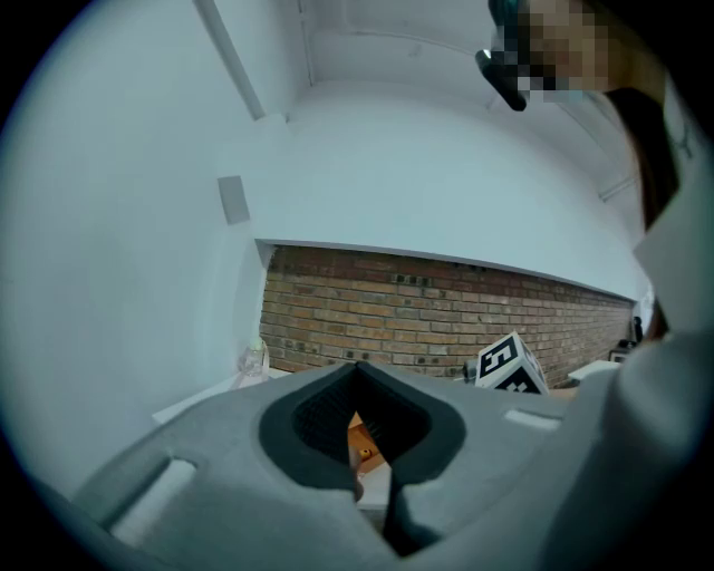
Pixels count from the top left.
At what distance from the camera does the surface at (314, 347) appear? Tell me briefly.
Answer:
Maybe 82.8 centimeters.
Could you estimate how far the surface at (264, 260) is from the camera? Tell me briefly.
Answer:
About 86.4 centimeters from the camera.
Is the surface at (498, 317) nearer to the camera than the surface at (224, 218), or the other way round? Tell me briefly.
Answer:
The surface at (224, 218) sits closer.
